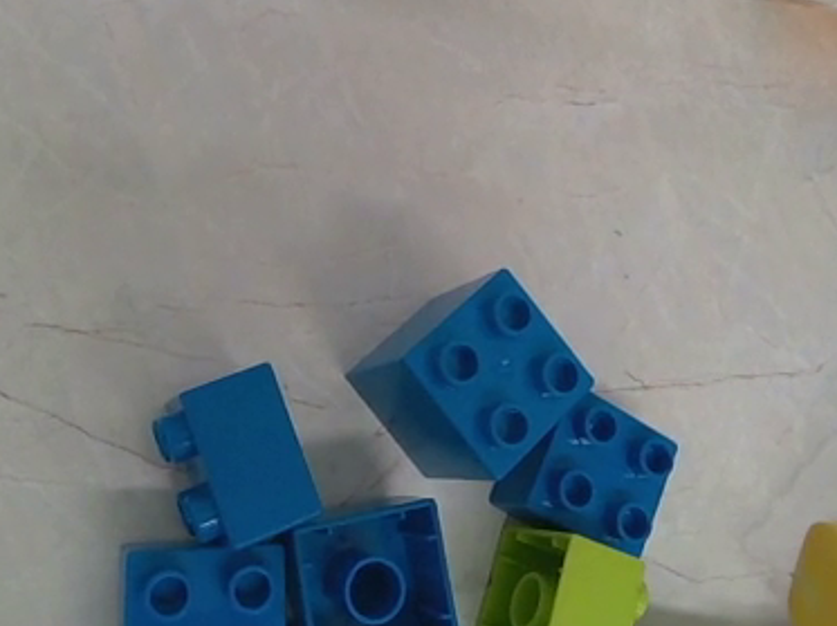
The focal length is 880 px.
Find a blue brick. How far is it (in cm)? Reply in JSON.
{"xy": [474, 378], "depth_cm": 17.3}
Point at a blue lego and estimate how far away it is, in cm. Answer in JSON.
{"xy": [373, 613], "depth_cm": 17.9}
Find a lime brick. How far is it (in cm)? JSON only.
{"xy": [564, 606], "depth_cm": 18.1}
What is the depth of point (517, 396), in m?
0.180
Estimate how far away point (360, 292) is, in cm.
21.6
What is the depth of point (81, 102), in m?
0.206
